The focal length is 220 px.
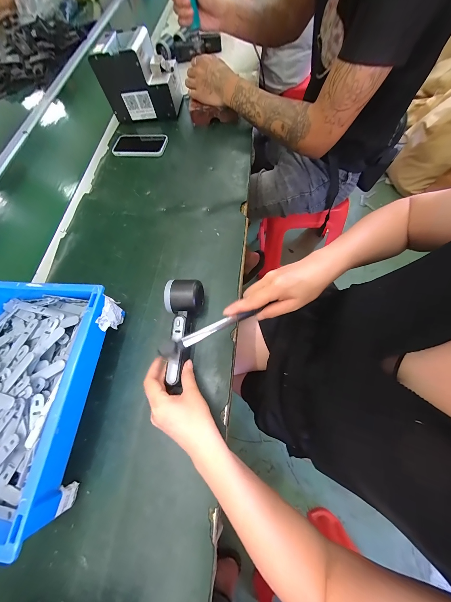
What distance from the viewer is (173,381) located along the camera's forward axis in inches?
12.03

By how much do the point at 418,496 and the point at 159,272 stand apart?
43.1 centimetres

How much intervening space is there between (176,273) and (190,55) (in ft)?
2.63

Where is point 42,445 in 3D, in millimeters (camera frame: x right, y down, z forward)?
(-215, 170, 256)

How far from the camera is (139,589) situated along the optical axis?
0.26m

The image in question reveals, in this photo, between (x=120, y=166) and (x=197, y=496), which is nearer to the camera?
(x=197, y=496)

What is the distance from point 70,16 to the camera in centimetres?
108.3

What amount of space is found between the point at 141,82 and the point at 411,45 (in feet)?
1.86

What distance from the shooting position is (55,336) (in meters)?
0.32

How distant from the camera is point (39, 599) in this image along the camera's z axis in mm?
264

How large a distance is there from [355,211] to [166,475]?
1.57 m

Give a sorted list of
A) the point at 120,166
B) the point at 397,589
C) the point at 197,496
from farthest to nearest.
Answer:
the point at 120,166 > the point at 197,496 > the point at 397,589

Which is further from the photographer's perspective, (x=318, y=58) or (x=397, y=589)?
(x=318, y=58)

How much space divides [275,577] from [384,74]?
757 mm

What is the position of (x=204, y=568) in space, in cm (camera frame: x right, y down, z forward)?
(-2.4, 31.7, 25.8)

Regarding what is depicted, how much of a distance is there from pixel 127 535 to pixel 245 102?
79.8 cm

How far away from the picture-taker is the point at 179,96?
0.66 m

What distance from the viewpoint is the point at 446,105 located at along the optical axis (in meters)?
1.09

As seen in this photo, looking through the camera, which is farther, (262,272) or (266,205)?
(262,272)

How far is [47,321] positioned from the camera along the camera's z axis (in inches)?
13.34

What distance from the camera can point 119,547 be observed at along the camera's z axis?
277 millimetres

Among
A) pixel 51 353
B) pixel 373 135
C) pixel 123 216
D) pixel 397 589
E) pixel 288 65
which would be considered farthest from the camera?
pixel 288 65

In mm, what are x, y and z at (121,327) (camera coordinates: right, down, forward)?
(-189, 47, 396)
